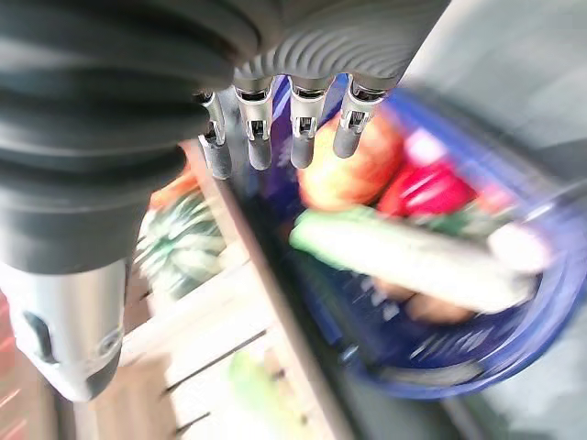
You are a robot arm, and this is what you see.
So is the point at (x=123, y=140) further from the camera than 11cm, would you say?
no
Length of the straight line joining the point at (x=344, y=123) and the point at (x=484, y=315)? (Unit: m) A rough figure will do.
0.39m
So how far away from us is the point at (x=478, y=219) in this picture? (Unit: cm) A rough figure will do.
42cm
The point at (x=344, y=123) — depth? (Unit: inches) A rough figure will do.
6in
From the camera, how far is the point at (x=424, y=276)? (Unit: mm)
400mm
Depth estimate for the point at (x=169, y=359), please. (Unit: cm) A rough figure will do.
61cm
